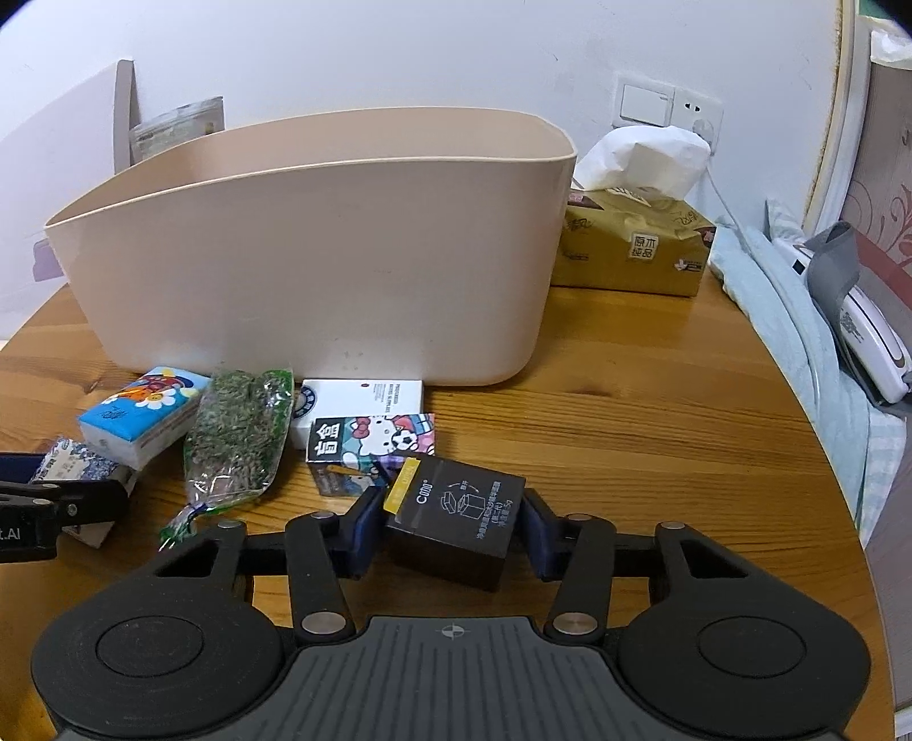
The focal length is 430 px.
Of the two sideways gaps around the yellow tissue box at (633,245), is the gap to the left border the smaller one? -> No.
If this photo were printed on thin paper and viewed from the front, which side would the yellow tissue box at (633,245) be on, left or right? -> Right.
